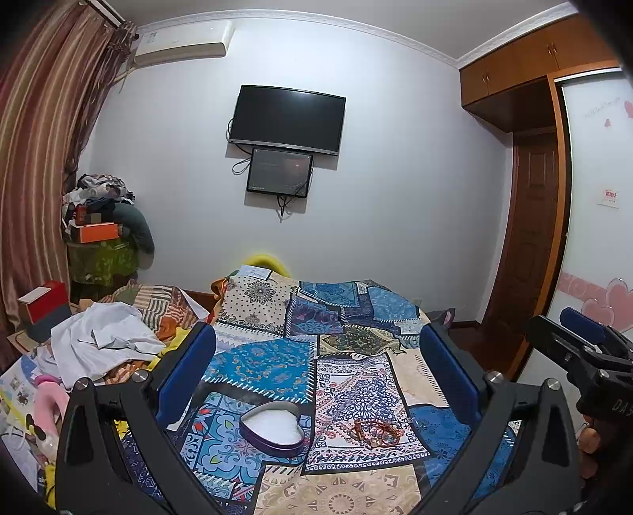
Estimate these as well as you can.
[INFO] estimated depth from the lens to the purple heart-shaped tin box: 29.0 cm
